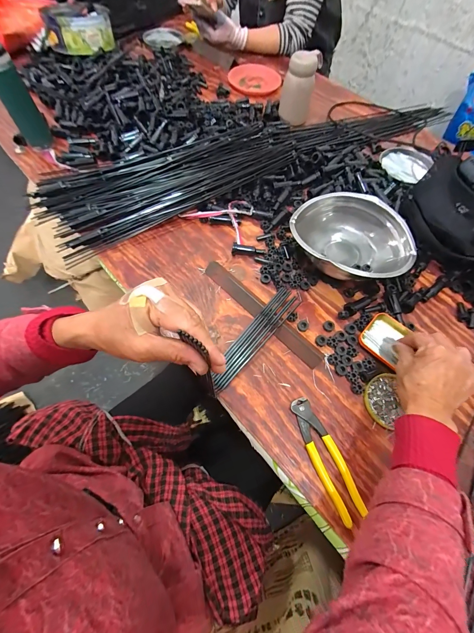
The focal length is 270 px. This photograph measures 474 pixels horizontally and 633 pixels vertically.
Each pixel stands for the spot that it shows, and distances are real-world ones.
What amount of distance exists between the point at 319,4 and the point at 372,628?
61.11 inches

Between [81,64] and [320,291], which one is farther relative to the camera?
[81,64]

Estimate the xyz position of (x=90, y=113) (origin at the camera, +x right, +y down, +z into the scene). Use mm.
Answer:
(-379, -526, 707)

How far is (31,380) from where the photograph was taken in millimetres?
331

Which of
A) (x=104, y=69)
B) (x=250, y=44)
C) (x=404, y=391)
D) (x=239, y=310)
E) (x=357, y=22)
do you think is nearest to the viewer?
(x=404, y=391)

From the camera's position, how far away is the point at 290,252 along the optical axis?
548mm

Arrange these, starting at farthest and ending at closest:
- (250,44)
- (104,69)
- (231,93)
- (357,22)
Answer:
(357,22)
(250,44)
(231,93)
(104,69)

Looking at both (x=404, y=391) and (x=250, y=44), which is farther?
(x=250, y=44)

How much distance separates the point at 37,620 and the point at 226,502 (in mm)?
384

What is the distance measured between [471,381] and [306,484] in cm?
24.9

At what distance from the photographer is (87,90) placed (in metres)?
0.736

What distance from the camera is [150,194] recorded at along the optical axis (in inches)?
22.77

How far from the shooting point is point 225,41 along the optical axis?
95.9 centimetres

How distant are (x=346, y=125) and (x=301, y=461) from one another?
0.888m

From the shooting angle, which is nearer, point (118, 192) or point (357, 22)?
point (118, 192)

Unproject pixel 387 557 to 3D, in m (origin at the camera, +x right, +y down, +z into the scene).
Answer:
(0.132, 0.211, 0.239)

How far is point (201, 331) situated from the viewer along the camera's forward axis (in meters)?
0.239

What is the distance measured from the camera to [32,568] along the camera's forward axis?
0.598ft

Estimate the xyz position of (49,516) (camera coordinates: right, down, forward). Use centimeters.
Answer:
(-16.3, 17.3, 23.7)

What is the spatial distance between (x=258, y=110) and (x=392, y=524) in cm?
94.9

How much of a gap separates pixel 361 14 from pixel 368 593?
7.872ft

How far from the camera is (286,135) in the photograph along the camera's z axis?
71.3 cm

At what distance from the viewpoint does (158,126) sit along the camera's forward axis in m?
0.682
